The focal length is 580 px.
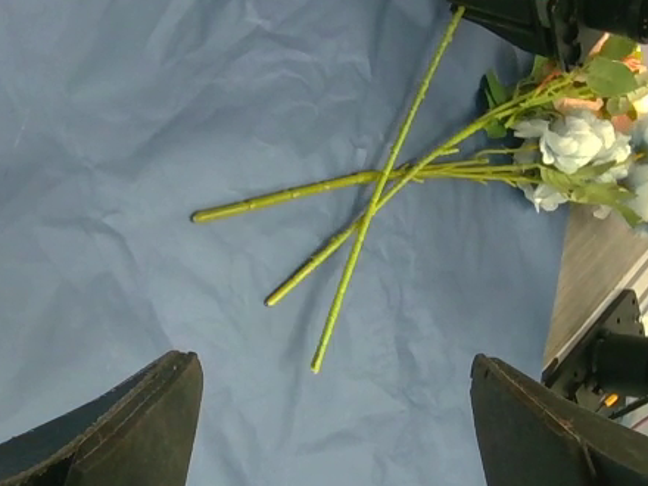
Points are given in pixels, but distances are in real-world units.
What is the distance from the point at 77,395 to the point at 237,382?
0.09 m

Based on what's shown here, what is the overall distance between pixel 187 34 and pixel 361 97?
128mm

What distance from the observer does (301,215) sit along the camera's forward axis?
37.1 cm

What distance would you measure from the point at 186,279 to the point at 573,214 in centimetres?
41.3

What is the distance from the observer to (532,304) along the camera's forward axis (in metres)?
0.52

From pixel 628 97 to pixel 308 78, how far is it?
0.32 metres

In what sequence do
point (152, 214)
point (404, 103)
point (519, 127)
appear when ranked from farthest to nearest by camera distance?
point (519, 127) > point (404, 103) > point (152, 214)

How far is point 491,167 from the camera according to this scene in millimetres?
466

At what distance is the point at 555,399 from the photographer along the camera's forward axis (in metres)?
0.10

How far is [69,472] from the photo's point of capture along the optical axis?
0.08m

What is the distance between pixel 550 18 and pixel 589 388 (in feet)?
1.19

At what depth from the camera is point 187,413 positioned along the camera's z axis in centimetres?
13.4

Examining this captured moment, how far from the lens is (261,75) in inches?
14.07

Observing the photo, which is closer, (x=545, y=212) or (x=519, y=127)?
(x=519, y=127)

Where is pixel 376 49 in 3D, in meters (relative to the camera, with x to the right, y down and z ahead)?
(0.037, -0.135, 0.414)

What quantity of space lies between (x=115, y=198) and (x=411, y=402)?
25.4 cm

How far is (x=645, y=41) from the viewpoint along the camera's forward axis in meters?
0.37

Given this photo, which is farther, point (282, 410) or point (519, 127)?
point (519, 127)

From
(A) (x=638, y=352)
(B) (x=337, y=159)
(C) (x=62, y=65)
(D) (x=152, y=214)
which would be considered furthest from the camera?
(A) (x=638, y=352)

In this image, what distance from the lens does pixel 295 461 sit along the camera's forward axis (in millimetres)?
359

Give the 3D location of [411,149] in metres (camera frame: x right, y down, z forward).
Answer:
(0.065, -0.068, 0.432)

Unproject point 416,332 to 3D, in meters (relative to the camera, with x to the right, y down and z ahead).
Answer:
(0.069, 0.067, 0.430)

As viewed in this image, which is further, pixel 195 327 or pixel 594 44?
pixel 594 44
